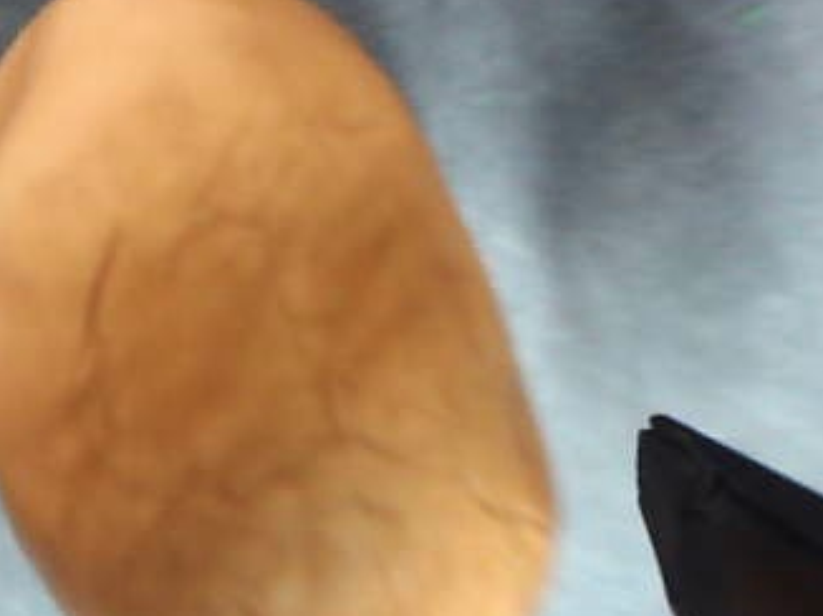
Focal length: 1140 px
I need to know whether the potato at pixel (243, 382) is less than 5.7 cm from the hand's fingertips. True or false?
True
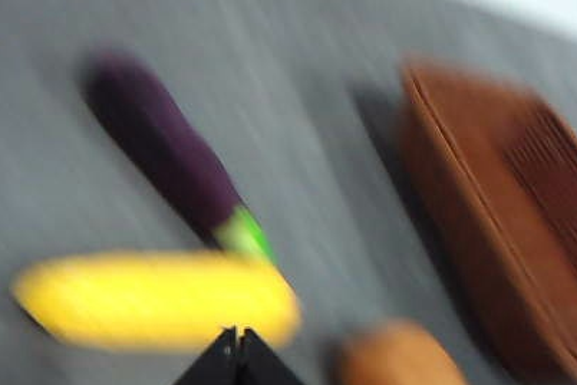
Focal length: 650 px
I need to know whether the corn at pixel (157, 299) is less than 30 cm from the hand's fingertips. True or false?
True
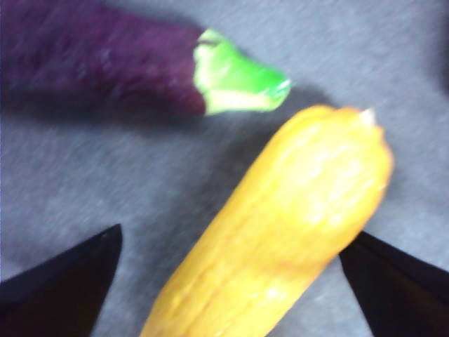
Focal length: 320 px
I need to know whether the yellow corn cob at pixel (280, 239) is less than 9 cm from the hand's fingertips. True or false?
True
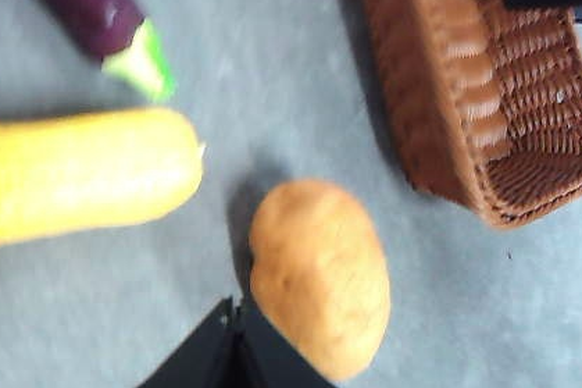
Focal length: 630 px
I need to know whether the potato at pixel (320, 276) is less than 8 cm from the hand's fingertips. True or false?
False
